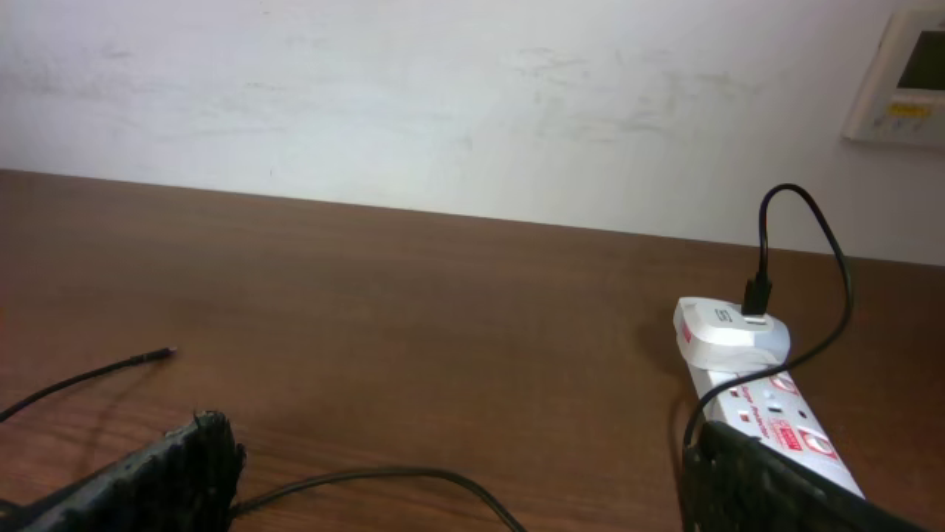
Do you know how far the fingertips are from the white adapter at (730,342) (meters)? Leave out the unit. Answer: 0.299
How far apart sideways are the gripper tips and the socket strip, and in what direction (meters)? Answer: right 0.191
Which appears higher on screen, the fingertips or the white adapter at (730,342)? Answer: the white adapter at (730,342)
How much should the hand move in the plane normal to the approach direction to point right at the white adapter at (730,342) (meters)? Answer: right 0.181, down 0.116
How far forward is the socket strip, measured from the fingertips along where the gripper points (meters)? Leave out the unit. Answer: 0.174
